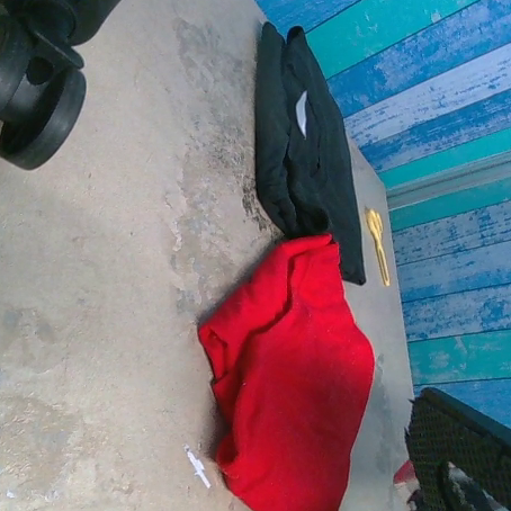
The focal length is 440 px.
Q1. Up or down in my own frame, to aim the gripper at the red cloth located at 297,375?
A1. down

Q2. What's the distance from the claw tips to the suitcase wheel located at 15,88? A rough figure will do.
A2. 16 centimetres

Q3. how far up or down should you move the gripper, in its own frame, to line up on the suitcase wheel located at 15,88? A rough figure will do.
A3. up: 6 centimetres

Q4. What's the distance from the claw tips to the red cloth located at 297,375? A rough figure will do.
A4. 30 centimetres

